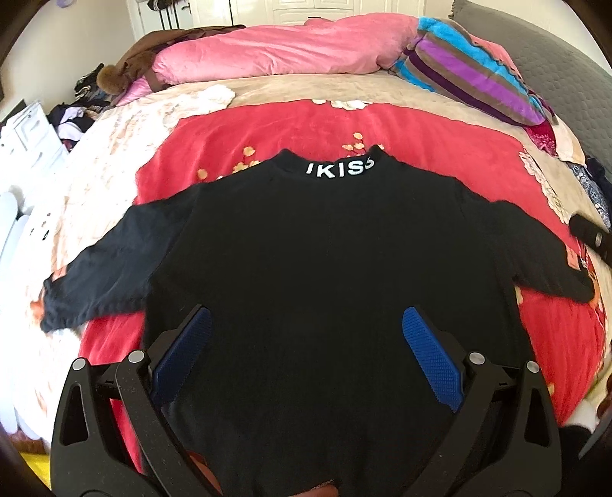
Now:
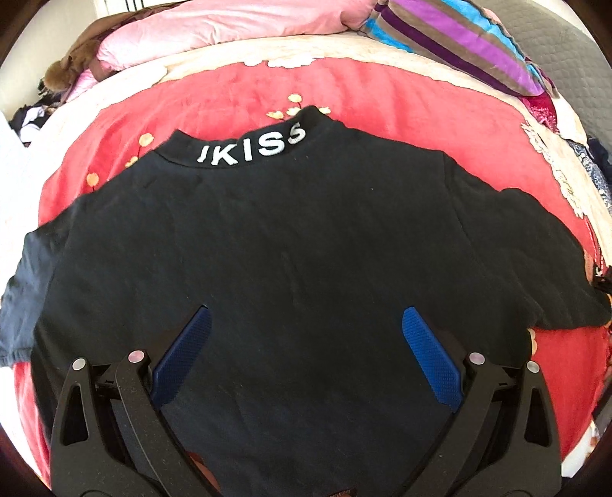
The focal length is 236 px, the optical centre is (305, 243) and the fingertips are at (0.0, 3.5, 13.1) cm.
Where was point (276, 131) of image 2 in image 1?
[359, 160]
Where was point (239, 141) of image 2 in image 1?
[335, 163]
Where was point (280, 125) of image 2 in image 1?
[361, 157]
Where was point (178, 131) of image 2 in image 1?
[286, 149]
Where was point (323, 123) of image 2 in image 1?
[384, 157]
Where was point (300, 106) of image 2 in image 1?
[363, 142]
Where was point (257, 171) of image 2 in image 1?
[348, 183]
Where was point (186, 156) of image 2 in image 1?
[296, 168]
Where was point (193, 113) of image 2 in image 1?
[287, 137]
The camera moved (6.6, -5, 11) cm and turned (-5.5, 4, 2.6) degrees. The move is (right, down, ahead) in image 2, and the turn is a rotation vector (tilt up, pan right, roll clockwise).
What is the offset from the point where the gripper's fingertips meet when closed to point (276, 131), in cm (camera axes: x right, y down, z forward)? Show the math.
Match in image 1: (359, 160)
Lens distortion: too large to triangulate
Estimated depth ≈ 17.0 cm
Right of the camera ≈ -2.3 cm
Down from the camera ≈ -8.9 cm
From the fingertips = (right, down, depth) - fingertips = (-2.3, -8.9, 17.0) - (0.0, 3.5, 13.1) = (-2.3, -12.4, 3.9) cm
Would the fingertips close on that exact spot? no
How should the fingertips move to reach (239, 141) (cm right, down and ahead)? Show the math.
Match in image 1: (335, 163)
Lens distortion: too large to triangulate
Estimated depth ≈ 17.1 cm
Right of the camera ≈ -5.3 cm
Down from the camera ≈ -8.2 cm
From the fingertips = (right, down, depth) - fingertips = (-5.3, -8.2, 17.1) - (0.0, 3.5, 13.1) = (-5.3, -11.7, 4.0) cm
Would the fingertips close on that exact spot? no
